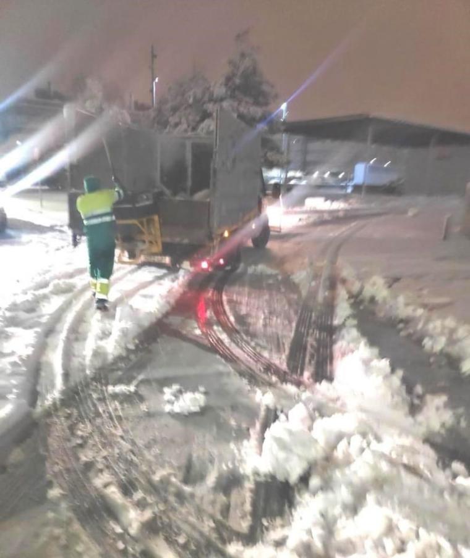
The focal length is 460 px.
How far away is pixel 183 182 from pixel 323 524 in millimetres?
8911

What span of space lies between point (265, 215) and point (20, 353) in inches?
317

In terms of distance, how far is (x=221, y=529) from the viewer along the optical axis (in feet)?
8.85

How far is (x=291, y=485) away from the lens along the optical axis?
10.0ft

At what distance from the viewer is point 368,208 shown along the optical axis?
23.8 metres

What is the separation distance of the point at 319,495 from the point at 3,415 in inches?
98.9

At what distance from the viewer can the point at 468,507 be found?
8.95ft

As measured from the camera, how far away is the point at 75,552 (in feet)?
8.18

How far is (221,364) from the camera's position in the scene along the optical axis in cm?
483

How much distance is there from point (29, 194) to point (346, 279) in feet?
71.9

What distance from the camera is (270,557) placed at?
2486mm

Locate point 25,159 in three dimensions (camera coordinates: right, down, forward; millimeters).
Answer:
(-14421, -8219, 31297)

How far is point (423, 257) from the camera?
10.5 metres

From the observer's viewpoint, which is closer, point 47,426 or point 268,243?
point 47,426

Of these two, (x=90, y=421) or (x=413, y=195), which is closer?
(x=90, y=421)

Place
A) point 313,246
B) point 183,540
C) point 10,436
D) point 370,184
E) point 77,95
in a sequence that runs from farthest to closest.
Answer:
point 77,95
point 370,184
point 313,246
point 10,436
point 183,540

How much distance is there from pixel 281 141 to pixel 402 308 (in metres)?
21.9

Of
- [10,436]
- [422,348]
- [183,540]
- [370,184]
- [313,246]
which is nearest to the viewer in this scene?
[183,540]

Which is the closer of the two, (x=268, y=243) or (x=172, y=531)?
(x=172, y=531)

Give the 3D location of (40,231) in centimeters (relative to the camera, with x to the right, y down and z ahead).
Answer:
(-564, -137, 1321)

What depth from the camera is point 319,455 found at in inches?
126

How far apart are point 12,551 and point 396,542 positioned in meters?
2.09

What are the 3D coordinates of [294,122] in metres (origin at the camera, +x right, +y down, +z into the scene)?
(3.86, -10.24, 29.75)
